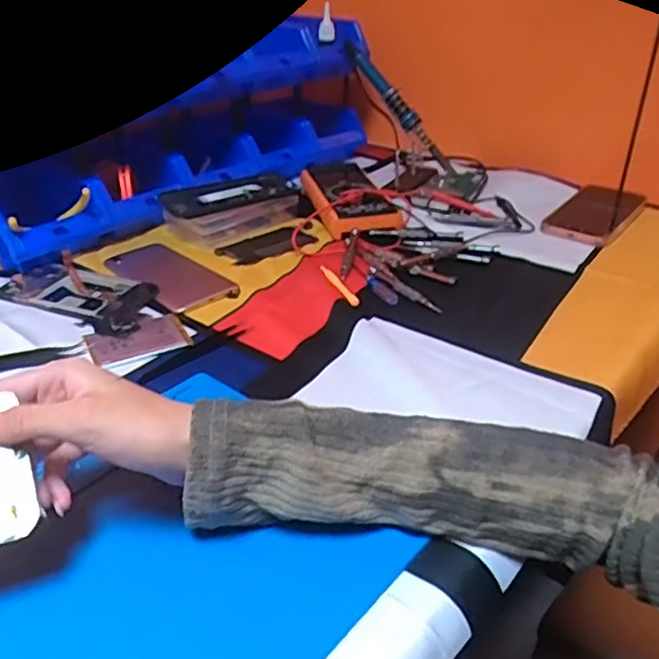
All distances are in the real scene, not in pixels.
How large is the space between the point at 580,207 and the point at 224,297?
1.545ft

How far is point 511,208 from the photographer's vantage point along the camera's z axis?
797mm

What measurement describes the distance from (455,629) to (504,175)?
675 millimetres

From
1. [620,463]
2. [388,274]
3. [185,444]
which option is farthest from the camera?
[388,274]

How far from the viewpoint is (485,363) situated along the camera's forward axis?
516mm

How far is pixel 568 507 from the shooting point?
342 mm

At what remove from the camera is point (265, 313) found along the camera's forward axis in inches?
23.07

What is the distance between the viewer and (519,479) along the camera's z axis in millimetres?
343

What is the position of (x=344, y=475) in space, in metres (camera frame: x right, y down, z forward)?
(0.008, 0.077, 0.339)

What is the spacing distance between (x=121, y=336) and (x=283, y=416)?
0.273m

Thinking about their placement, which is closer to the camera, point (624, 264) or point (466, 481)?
point (466, 481)

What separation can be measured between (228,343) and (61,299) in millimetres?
182

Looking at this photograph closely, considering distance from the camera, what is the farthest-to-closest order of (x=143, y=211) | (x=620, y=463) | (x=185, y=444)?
(x=143, y=211), (x=620, y=463), (x=185, y=444)

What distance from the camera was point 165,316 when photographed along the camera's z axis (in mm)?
588

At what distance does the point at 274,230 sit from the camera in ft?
2.486

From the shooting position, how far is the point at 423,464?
0.340m

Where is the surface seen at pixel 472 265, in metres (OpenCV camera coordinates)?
(0.148, -0.066, 0.661)

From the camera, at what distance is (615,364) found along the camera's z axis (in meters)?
0.533

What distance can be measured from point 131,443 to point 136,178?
1.697ft

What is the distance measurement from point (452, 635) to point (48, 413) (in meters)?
0.231

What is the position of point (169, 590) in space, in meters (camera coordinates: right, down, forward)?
(-0.086, 0.141, 0.344)

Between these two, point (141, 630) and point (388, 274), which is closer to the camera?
point (141, 630)

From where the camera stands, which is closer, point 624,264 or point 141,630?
point 141,630
